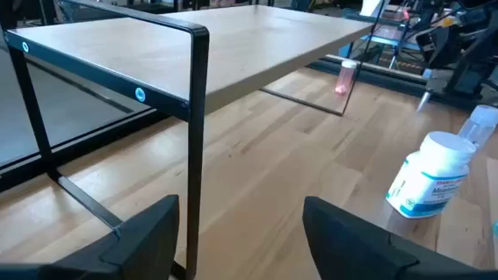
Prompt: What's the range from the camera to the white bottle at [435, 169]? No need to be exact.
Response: 0.26 meters.

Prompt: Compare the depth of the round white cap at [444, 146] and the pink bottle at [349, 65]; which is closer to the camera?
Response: The round white cap.

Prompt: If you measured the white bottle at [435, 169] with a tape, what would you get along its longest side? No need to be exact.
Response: 0.09 meters.

